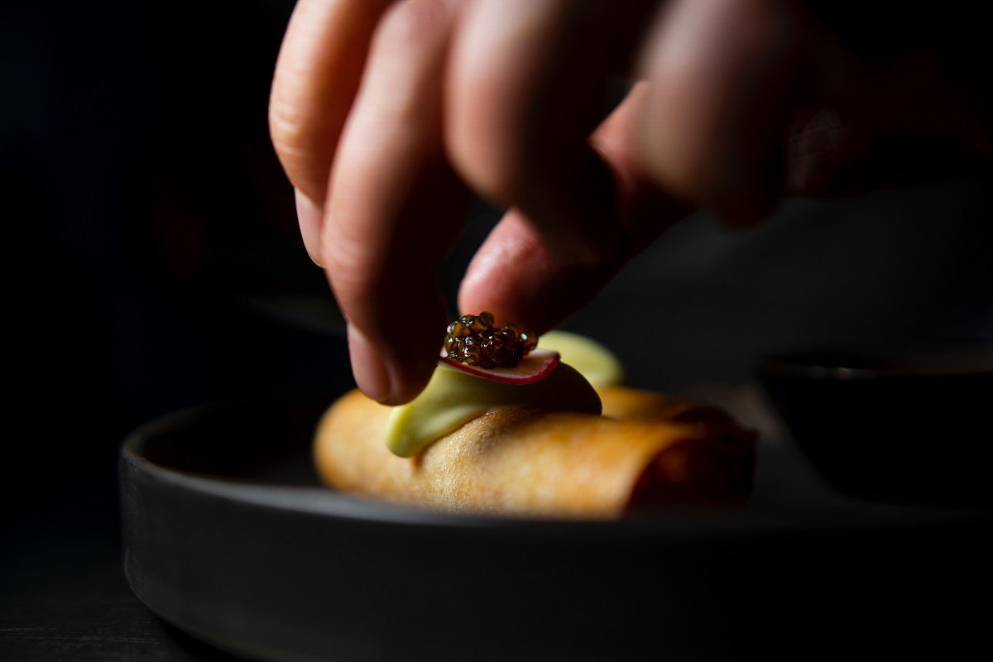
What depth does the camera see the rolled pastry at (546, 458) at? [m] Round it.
0.22 m.
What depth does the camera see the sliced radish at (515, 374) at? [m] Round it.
0.23 m.
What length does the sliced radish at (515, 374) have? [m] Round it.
0.02 m.
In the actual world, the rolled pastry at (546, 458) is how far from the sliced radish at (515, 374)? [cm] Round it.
2 cm.
